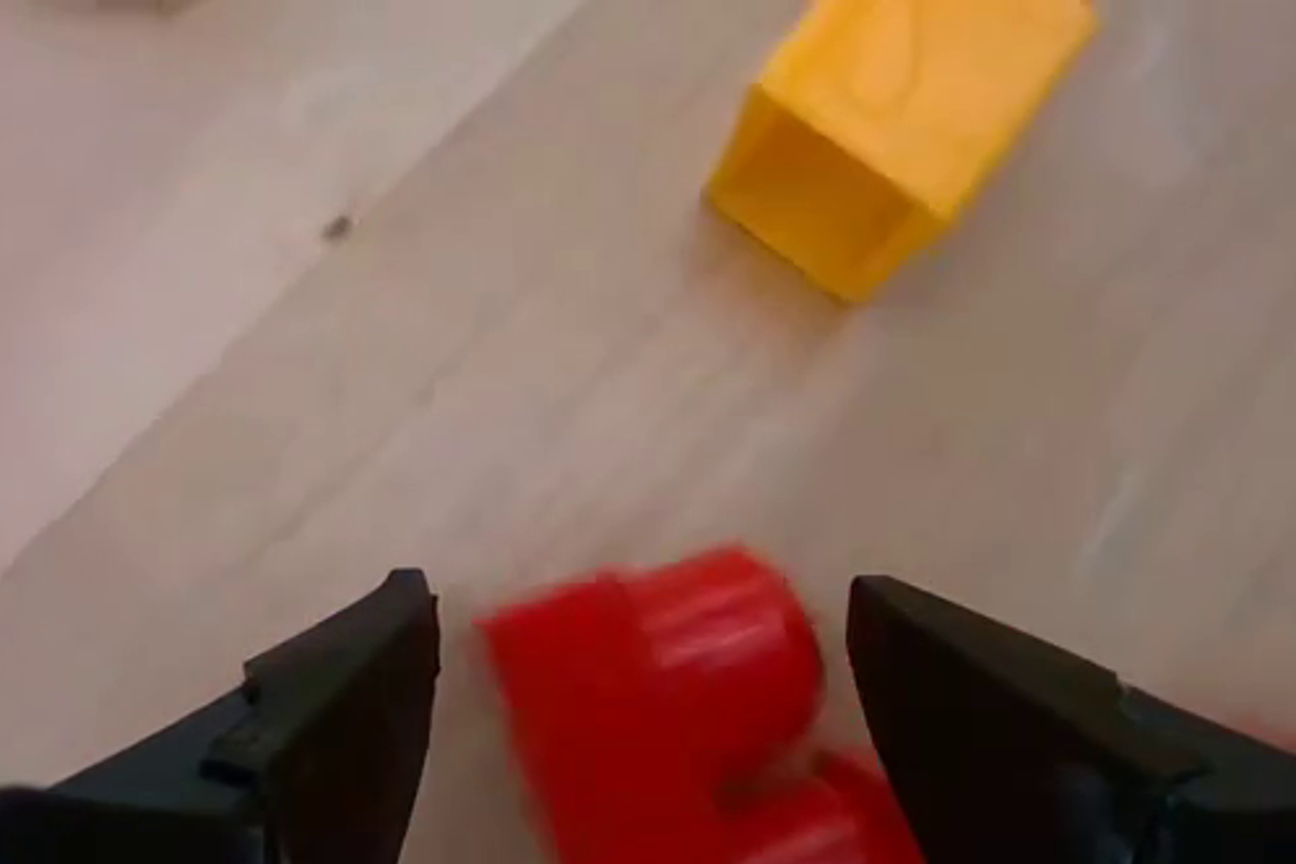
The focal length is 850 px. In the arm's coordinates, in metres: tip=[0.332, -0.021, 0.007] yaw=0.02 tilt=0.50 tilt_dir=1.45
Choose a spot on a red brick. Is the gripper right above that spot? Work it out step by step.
Red brick: pixel (680, 716)
Going straight down, the gripper lands at: (636, 623)
Gap right in the image: about 0.005 m
Gap up in the image: about -0.012 m
Image right, in the arm's axes = (cos(yaw), sin(yaw)) = (cos(0.02), sin(0.02)) = (1.000, 0.020)
Image up, in the arm's axes = (-sin(yaw), cos(yaw)) = (-0.020, 1.000)
Move = gap right * image right + gap up * image up = 0.005 * (1.000, 0.020) + (-0.012) * (-0.020, 1.000) = (0.005, -0.012) m
Target = tip + move = (0.332, -0.021) + (0.005, -0.012) = (0.337, -0.033) m
Length of the move = sqrt(0.005^2 + (-0.012)^2) = 0.013 m
Lined up (within 0.02 m)? 0.013 < 0.02, so yes
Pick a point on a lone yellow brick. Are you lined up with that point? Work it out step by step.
Lone yellow brick: pixel (899, 126)
Going straight down, the gripper lands at: (636, 623)
Gap right in the image: about 0.030 m
Gap up in the image: about 0.061 m
Image right, in the arm's axes = (cos(yaw), sin(yaw)) = (cos(0.02), sin(0.02)) = (1.000, 0.020)
Image up, in the arm's axes = (-sin(yaw), cos(yaw)) = (-0.020, 1.000)
Move = gap right * image right + gap up * image up = 0.030 * (1.000, 0.020) + 0.061 * (-0.020, 1.000) = (0.029, 0.062) m
Target = tip + move = (0.332, -0.021) + (0.029, 0.062) = (0.361, 0.041) m
Length of the move = sqrt(0.029^2 + 0.062^2) = 0.068 m
Lined up (within 0.02 m)? 0.068 >= 0.02, so no
